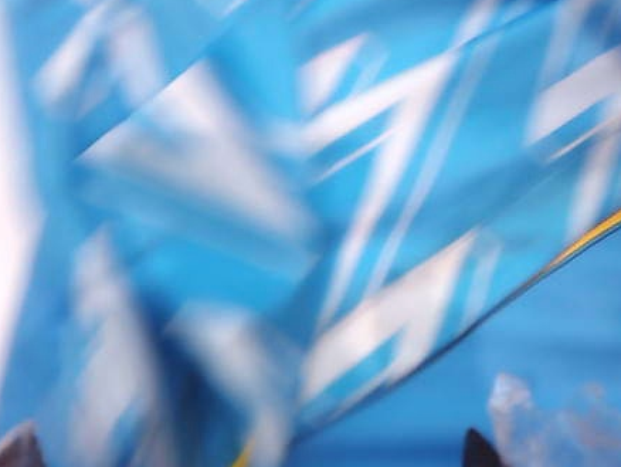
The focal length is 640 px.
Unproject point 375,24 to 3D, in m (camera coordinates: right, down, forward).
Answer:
(0.026, -0.084, 0.256)

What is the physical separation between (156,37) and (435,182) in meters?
0.119

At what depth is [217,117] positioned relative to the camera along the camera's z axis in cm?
22.8

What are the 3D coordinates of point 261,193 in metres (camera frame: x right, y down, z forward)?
(-0.017, -0.014, 0.225)

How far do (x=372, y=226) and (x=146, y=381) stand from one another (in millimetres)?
96

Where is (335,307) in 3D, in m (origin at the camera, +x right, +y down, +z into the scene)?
(0.009, 0.027, 0.234)

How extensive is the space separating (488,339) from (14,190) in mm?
176

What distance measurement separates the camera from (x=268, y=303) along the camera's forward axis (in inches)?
8.64

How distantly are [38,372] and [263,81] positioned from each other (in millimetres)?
126

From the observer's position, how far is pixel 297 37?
0.247 m

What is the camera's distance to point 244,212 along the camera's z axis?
22.1cm

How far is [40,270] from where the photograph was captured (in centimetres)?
21.1

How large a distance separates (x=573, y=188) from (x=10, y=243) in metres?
0.213

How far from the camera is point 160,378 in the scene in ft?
0.682

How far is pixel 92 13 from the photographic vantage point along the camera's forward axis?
0.752ft

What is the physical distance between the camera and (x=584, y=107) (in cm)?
27.1

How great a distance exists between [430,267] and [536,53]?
4.18 inches

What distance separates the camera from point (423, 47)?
259mm
